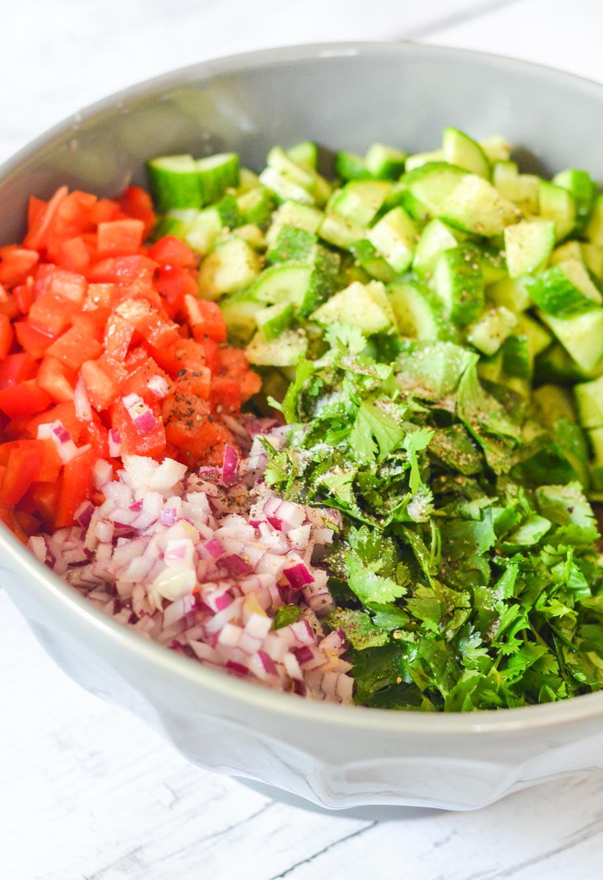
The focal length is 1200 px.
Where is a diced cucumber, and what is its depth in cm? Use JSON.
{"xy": [478, 207], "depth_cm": 40.3}
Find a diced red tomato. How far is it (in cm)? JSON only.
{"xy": [75, 487], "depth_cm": 33.9}
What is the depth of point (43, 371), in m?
0.354
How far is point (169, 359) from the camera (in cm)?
36.4
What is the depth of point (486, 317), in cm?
40.1
